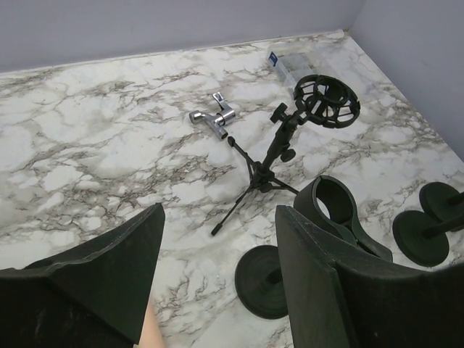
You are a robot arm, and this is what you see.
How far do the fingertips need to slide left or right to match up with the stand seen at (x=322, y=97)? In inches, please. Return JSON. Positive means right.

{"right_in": 5.0}

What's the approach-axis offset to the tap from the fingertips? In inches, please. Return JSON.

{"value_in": 14.8}

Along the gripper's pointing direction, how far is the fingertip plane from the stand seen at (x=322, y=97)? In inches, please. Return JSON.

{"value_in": 9.6}

